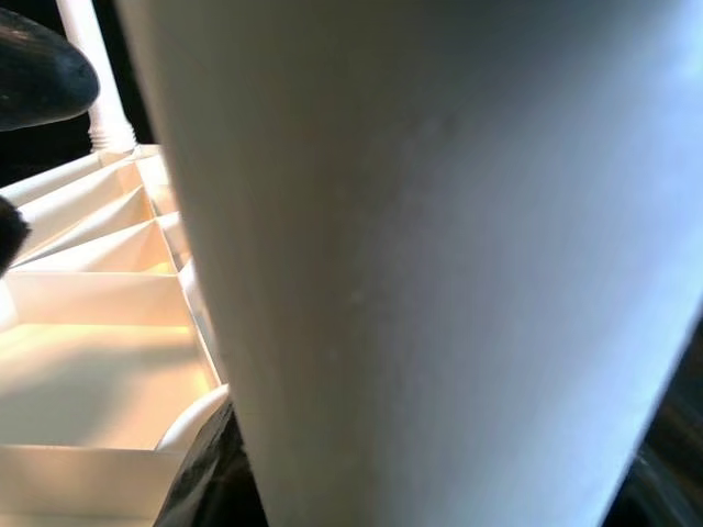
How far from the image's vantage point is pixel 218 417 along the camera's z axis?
6.7cm

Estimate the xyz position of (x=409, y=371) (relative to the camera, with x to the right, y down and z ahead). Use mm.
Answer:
(7, 13, 52)

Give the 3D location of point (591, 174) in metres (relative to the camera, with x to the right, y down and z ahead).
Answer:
(0.024, -0.009, 0.045)

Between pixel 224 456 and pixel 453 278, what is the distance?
1.63 inches

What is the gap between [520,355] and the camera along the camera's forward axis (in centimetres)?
5.2

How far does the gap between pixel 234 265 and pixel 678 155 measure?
0.05 meters

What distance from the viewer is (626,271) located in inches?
1.95

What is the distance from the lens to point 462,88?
0.04 metres

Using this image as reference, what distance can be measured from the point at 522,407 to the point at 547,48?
4.0 centimetres

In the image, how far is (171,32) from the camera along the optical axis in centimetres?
4.8

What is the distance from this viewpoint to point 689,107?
0.143ft

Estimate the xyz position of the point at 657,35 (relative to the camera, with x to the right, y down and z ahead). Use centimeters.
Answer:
(2.8, -2.1, 4.0)

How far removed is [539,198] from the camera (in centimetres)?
4.5

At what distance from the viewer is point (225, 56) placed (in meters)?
0.04

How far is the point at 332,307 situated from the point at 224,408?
2.9cm

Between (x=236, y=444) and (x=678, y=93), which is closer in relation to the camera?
(x=678, y=93)

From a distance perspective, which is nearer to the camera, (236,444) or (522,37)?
(522,37)

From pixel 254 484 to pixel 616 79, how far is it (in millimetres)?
67

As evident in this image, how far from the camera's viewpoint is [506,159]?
44 mm

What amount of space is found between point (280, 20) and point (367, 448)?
51 millimetres
